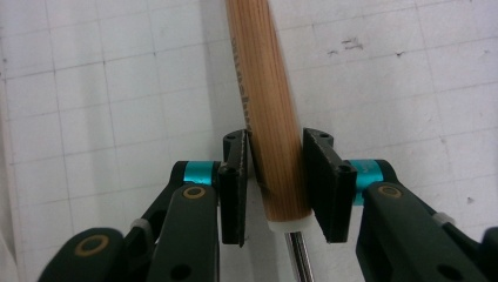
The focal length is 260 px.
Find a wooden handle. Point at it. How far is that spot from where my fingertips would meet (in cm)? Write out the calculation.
Where the fingertips would meet: pixel (269, 155), depth ≈ 11.2 cm
Wooden handle: pixel (267, 102), depth ≈ 9.2 cm
Forward = object depth − fingertip depth = 9.2 − 11.2 = -2.0 cm
Right of the fingertips ≈ -0.2 cm
Down from the fingertips ≈ -2.0 cm
Distance = √(forward² + right² + down²) = √((-2.0)² + (-0.2)² + (-2.0)²) = 2.8 cm
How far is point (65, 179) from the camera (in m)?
0.11
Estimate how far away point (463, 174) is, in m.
0.11
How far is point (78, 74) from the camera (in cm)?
11.5
